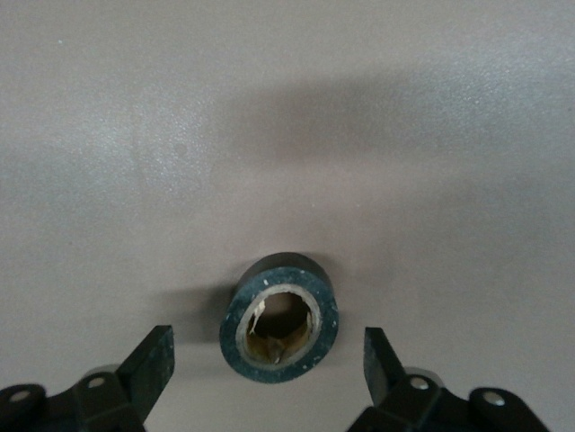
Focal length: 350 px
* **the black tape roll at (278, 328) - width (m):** 0.046
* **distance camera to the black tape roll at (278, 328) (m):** 0.164
